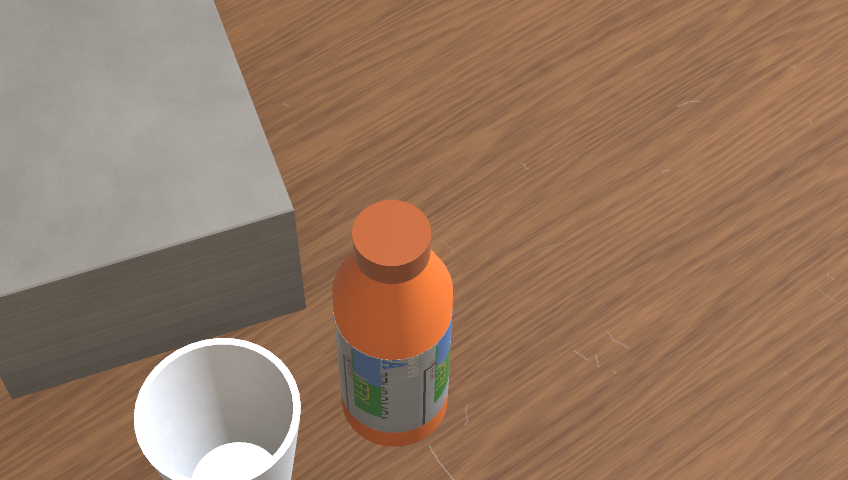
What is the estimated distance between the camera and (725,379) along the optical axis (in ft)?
2.16

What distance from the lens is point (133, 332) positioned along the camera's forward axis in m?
0.64

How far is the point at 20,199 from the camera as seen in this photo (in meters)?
0.61

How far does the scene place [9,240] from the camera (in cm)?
59.6

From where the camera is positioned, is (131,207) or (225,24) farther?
(225,24)

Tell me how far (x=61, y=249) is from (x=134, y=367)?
88 millimetres

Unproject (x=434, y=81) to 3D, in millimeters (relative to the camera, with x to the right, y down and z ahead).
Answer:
(6, -85, 755)

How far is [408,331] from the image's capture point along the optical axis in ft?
1.82

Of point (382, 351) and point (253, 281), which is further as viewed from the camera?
point (253, 281)

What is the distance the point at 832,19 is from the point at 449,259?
266 mm

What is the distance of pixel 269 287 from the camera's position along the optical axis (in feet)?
2.13

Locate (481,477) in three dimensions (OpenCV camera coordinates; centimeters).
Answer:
(2.6, 10.6, 63.1)

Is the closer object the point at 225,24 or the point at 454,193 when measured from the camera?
the point at 454,193

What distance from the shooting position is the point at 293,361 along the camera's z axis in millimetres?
662

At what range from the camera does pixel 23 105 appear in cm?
63.5

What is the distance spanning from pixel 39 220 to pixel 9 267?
0.083 ft

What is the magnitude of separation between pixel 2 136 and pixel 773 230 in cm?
37.2
